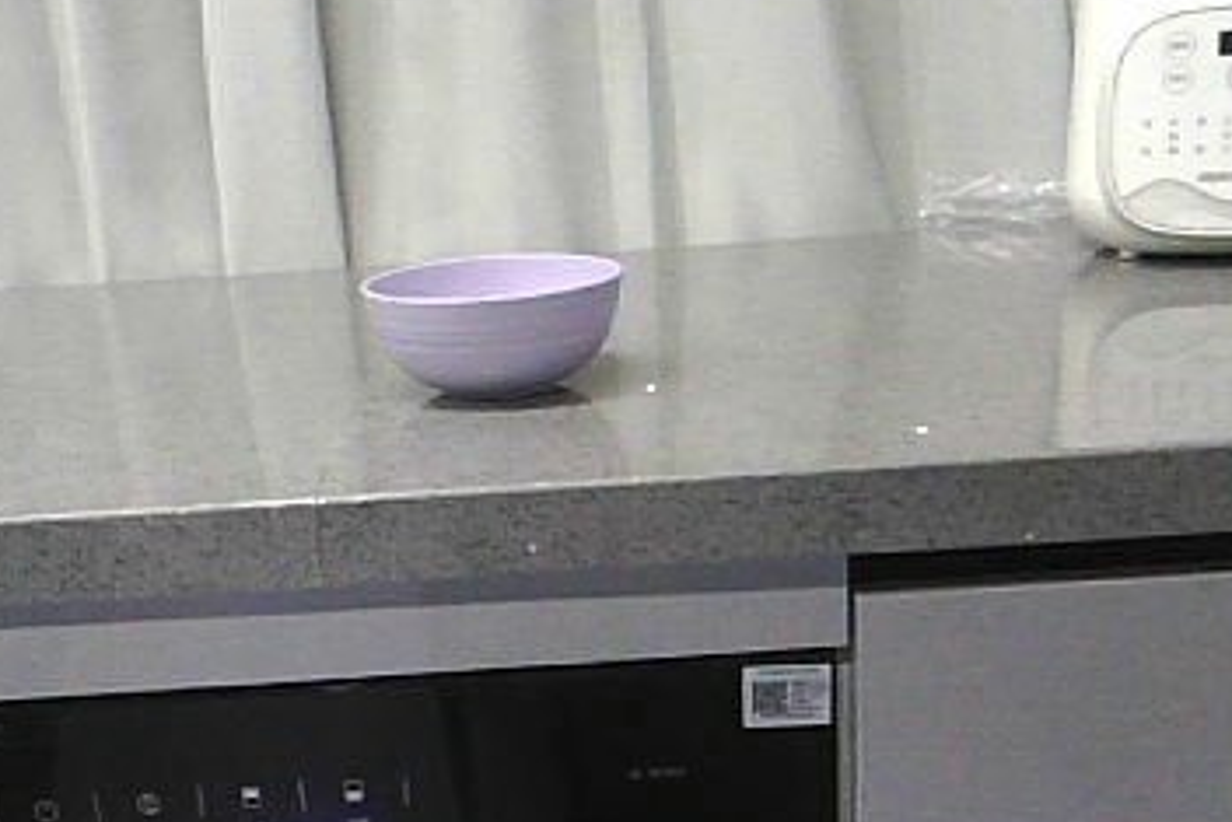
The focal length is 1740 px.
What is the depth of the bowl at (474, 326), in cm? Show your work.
Real size ≈ 11.4 cm
Endpoints: (378, 332), (609, 320)
Size in the image = √((609 − 378)² + (332 − 320)²) = 231 px
Depth = focal length × real size / size in the image = 1740 × 11.4 / 231 = 85.9 cm
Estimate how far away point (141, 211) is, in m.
1.335
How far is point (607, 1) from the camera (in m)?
1.292
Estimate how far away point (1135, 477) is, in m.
0.725
